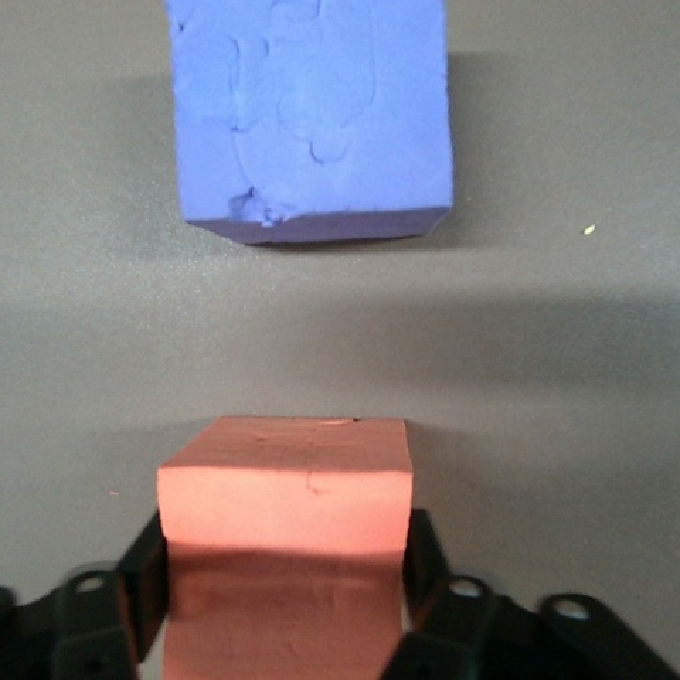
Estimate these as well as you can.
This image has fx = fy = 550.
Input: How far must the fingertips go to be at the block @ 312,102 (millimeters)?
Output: 124
